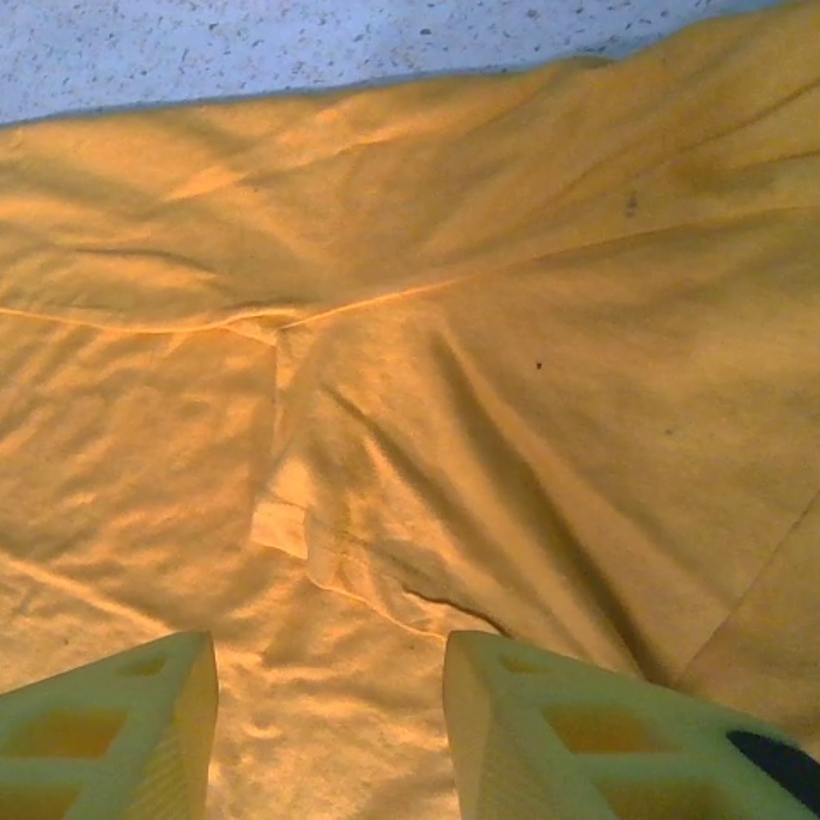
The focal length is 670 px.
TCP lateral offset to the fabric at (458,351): 0.046 m right.
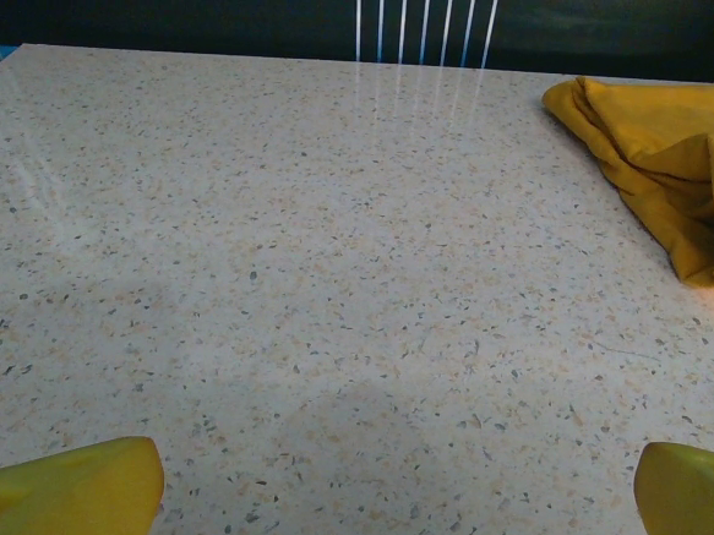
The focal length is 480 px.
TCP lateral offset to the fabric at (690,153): 0.153 m right.
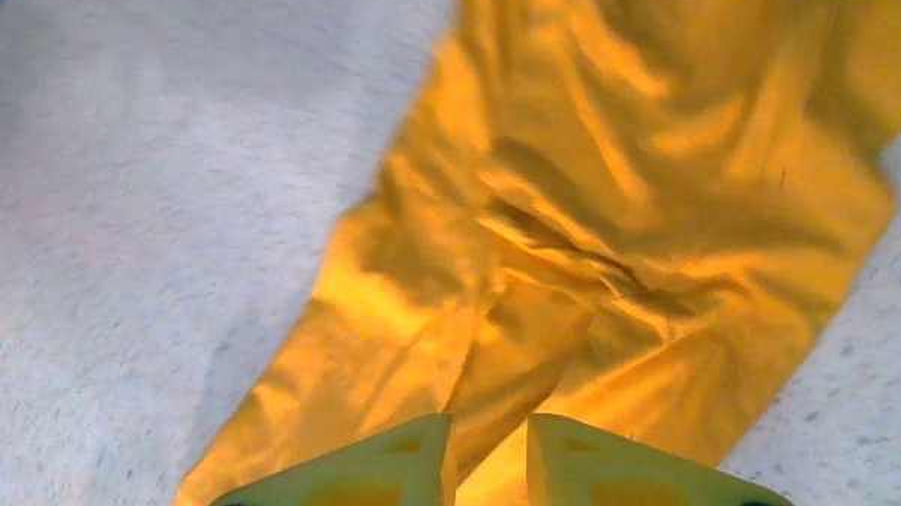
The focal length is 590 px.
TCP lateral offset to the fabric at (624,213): 0.065 m right.
